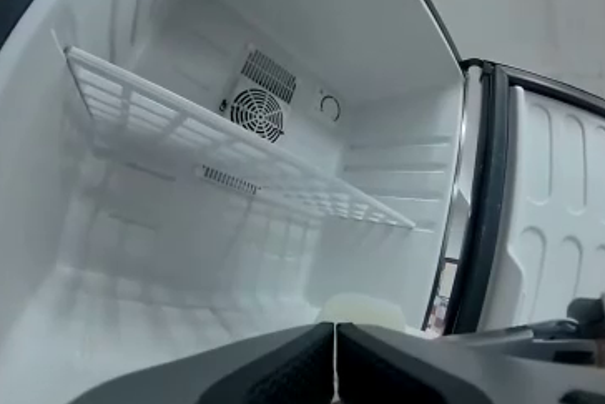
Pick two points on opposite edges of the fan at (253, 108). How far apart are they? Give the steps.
Physical span ≈ 7.7 cm
Edge pixels: (233, 98), (282, 123)
Apparent span = √((282 − 233)² + (123 − 98)²) = 55 px
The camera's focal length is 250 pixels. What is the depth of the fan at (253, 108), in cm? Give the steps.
Depth = focal length × physical span / apparent span = 250 × 7.7 / 55 = 35.0 cm
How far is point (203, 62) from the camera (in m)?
0.27
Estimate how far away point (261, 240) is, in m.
0.36
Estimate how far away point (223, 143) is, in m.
0.17
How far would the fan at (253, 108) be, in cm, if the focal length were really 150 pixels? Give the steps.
Depth = focal length × physical span / apparent span = 150 × 7.7 / 55 = 21.0 cm
